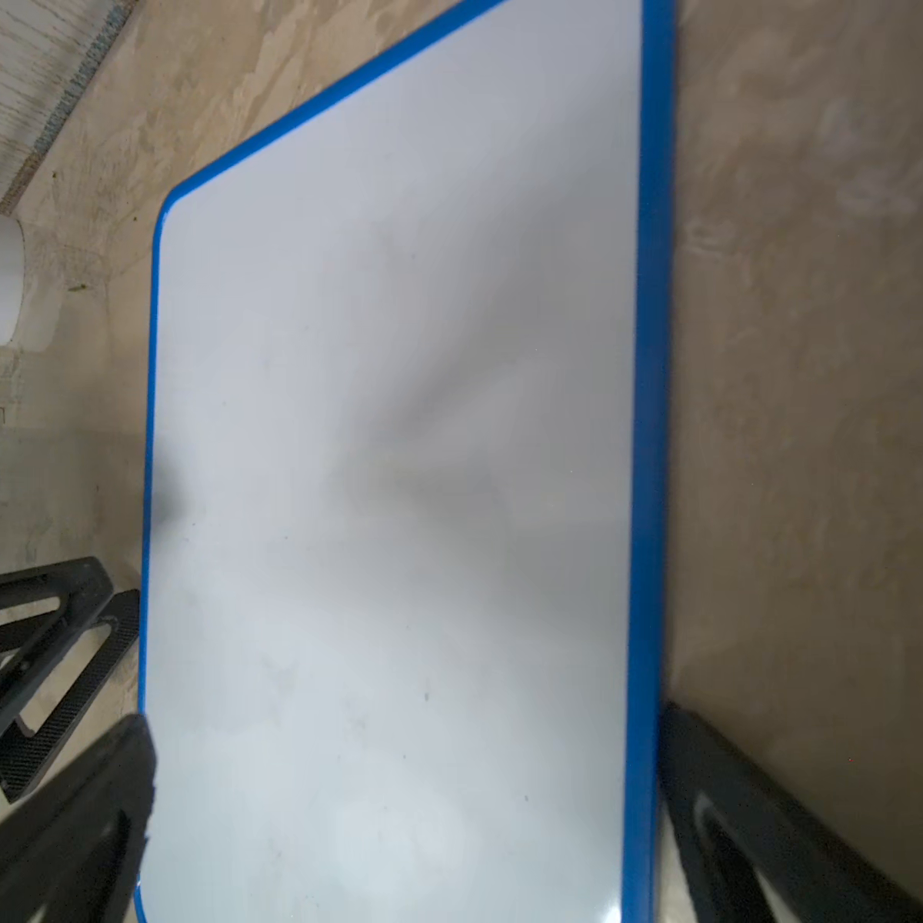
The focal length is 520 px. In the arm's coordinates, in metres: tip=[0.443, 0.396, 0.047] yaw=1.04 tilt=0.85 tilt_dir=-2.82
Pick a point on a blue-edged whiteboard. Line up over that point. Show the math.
Blue-edged whiteboard: at (404, 598)
Spot straight below the gripper: (505, 698)
Offset right in the image: about -0.029 m
Offset up in the image: about 0.018 m
Image right, in the arm's axes = (cos(yaw), sin(yaw)) = (cos(1.04), sin(1.04)) = (0.506, 0.862)
Image up, in the arm's axes = (-sin(yaw), cos(yaw)) = (-0.862, 0.506)
Move = offset right * image right + offset up * image up = -0.029 * (0.506, 0.862) + 0.018 * (-0.862, 0.506) = (-0.030, -0.016) m
Goal = tip + move = (0.443, 0.396) + (-0.030, -0.016) = (0.413, 0.380) m
Length of the move = sqrt((-0.030)^2 + (-0.016)^2) = 0.034 m
Lined up before the move (within 0.02 m)? 0.034 >= 0.02, so no
